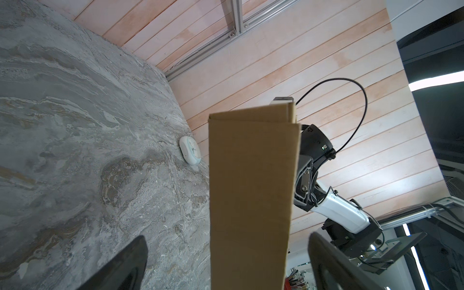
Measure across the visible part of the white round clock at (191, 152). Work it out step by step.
True size ≈ 10.3 cm
Edges: (185, 136), (195, 164)
Apparent size = √((195 - 185)² + (164 - 136)²) = 30 px
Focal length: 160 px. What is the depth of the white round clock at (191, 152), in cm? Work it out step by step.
Depth = focal length × true size / apparent size = 160 × 10.3 / 30 = 54.9 cm
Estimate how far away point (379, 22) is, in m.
0.677
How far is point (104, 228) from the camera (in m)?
0.246
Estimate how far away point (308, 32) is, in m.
0.704
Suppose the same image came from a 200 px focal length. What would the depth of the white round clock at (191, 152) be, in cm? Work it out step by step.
Depth = focal length × true size / apparent size = 200 × 10.3 / 30 = 68.7 cm
